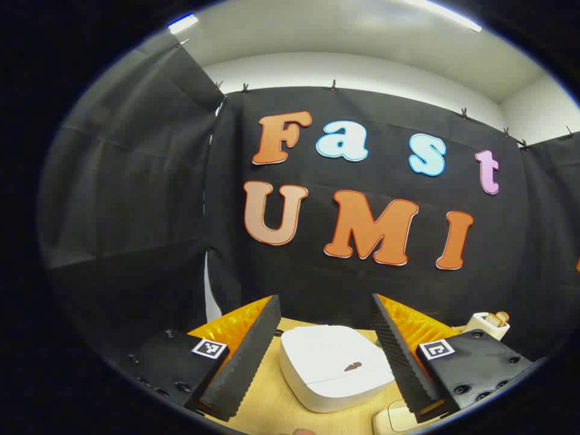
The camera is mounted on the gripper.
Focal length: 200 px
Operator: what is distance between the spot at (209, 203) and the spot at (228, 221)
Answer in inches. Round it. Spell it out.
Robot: Six inches
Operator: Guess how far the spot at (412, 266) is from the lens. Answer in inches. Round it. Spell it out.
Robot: Twenty-five inches
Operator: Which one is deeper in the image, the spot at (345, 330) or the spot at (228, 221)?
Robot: The spot at (228, 221)
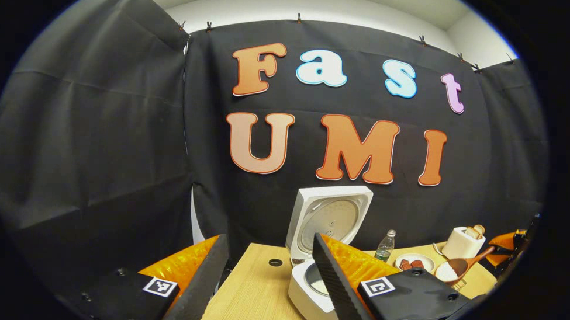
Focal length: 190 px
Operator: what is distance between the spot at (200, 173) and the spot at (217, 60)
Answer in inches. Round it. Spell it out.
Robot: Twenty-seven inches
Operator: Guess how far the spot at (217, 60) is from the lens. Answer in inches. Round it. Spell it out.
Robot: Thirty-two inches
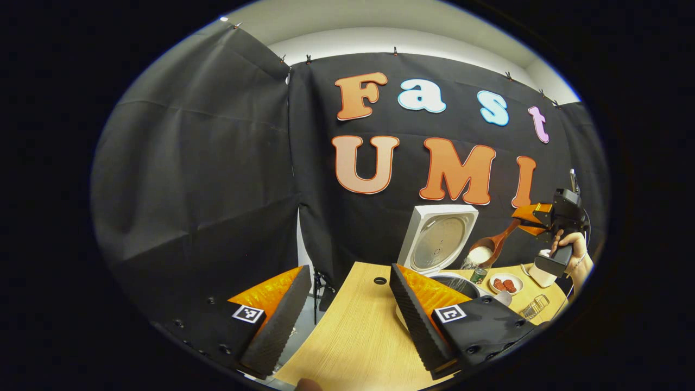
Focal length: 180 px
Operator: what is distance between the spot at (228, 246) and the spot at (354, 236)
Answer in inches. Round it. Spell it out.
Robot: Twenty-five inches
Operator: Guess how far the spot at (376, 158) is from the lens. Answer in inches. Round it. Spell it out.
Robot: Twenty-nine inches
